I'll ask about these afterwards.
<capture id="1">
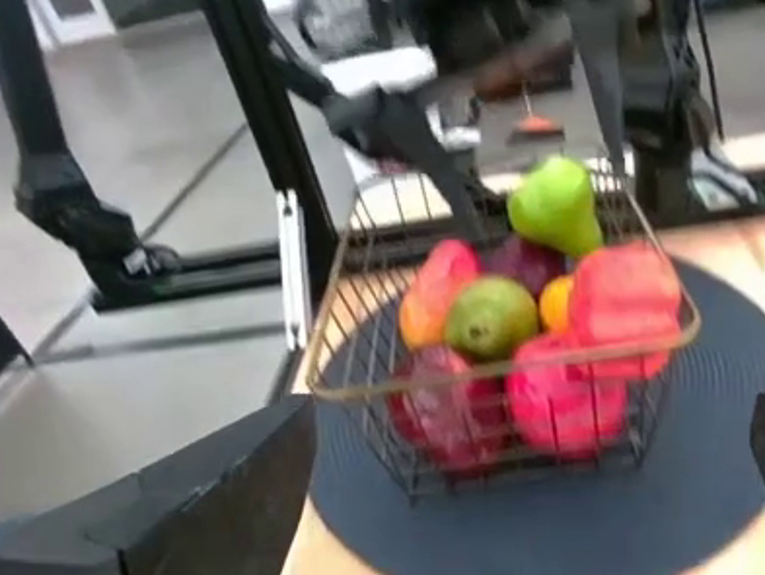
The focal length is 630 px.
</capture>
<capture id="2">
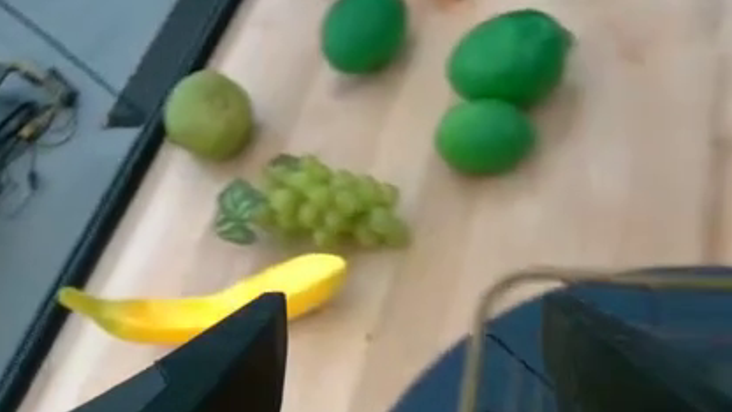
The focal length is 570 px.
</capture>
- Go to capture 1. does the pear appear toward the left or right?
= right
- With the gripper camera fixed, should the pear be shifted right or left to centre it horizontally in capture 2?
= right
